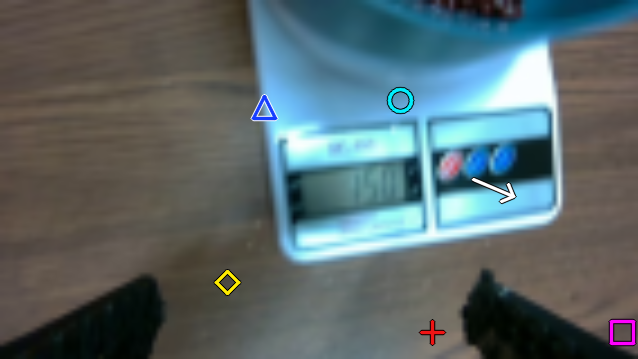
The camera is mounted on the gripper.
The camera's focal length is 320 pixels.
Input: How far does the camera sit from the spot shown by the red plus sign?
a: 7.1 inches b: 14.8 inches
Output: a
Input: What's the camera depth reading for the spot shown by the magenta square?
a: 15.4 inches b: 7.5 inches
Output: b
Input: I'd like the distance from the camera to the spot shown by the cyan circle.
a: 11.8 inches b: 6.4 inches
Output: b
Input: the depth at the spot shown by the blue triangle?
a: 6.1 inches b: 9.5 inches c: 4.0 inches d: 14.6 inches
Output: a
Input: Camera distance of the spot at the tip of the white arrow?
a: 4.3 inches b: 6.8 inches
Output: b
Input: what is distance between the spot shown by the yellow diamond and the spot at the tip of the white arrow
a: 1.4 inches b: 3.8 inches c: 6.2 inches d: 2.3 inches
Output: c
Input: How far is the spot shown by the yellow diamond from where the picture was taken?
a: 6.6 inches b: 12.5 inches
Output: a
